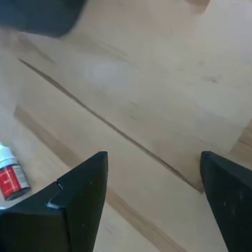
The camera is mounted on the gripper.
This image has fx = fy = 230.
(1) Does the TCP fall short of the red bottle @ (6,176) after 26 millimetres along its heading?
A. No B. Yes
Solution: B.
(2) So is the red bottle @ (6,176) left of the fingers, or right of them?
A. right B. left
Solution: B.
